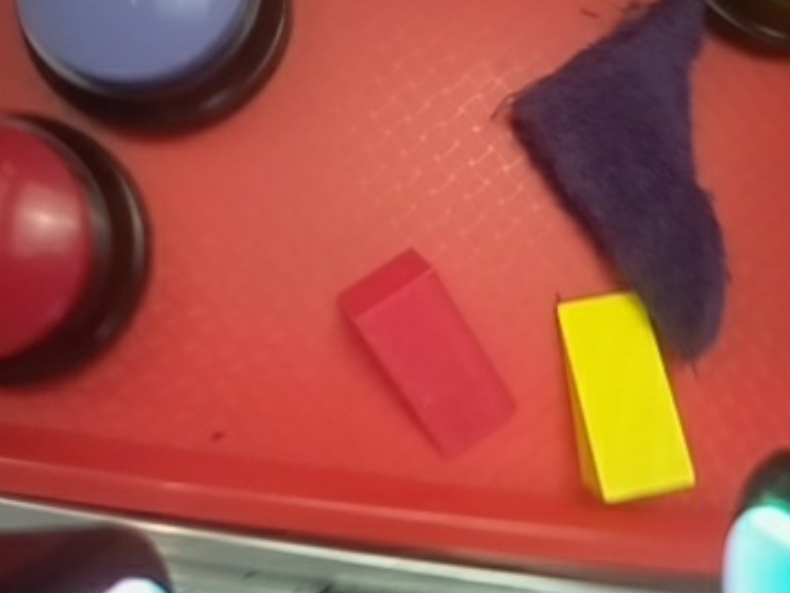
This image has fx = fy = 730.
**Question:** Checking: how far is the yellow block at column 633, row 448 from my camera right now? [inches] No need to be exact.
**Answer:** The yellow block at column 633, row 448 sits about 9 in away.

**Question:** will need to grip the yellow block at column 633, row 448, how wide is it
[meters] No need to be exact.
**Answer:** Around 0.03 m, I'd say.

